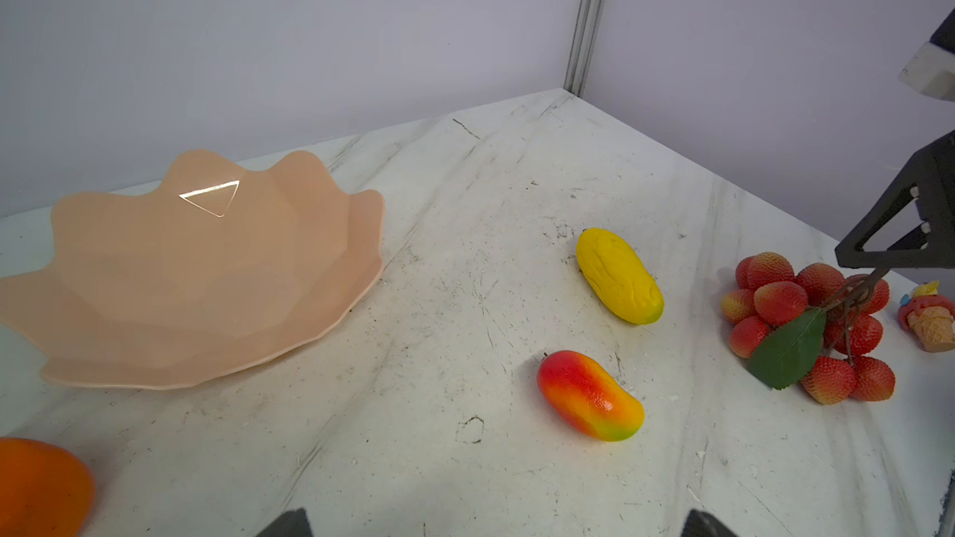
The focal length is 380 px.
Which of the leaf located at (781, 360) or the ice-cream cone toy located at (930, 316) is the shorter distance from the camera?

leaf

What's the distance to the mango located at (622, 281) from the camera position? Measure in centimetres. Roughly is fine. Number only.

35

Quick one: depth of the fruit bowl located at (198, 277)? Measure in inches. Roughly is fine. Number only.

13

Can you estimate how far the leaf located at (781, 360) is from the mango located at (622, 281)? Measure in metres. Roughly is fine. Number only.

0.15

